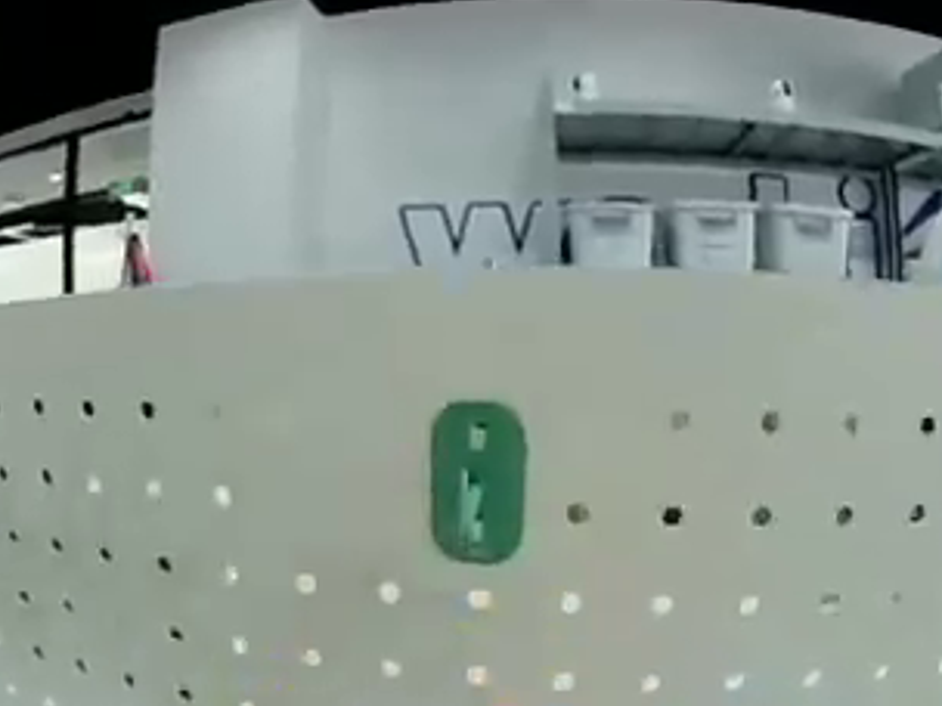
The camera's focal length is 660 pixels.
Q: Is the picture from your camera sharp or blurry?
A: Somewhat blurry
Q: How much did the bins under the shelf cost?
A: Can't tell from the photo
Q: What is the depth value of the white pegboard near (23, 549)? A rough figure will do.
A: 22 cm
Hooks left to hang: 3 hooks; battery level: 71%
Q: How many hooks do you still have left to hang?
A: 3 hooks
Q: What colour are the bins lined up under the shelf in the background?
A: White
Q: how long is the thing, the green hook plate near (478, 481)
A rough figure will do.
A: 5 cm
